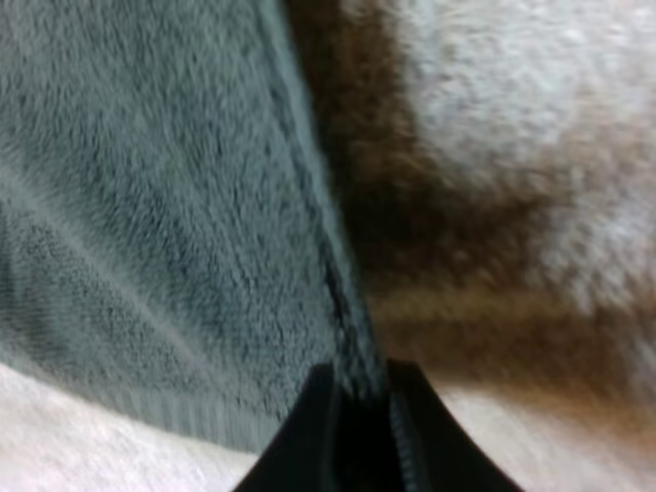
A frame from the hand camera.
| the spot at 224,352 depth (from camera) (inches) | 6.5 |
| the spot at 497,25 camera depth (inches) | 4.1 |
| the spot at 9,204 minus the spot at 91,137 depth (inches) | 1.4 |
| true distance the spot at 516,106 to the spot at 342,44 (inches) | 1.4 |
